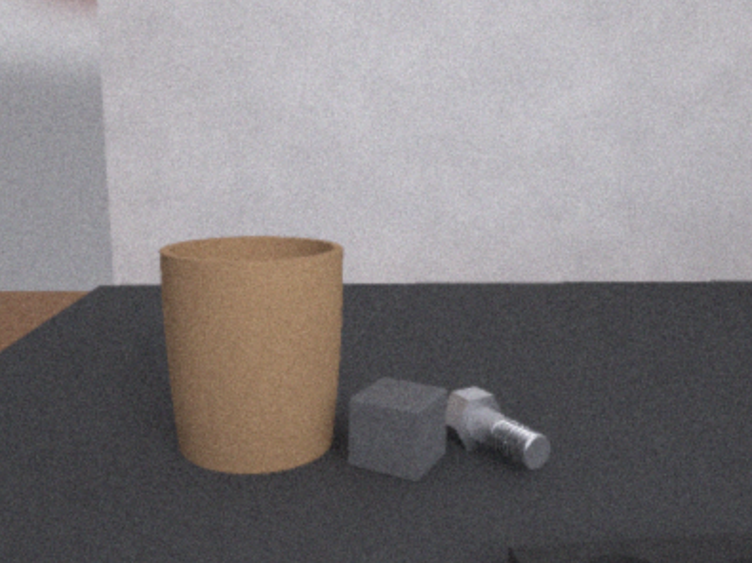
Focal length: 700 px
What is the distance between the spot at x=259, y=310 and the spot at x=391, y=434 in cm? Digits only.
8
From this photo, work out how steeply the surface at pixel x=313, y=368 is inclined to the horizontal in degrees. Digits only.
87
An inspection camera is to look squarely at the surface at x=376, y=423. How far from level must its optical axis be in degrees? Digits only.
0
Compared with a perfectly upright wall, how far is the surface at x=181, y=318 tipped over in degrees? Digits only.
2
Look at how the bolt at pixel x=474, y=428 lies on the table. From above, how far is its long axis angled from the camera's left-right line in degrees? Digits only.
58
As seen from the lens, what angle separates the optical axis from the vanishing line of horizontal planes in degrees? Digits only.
11
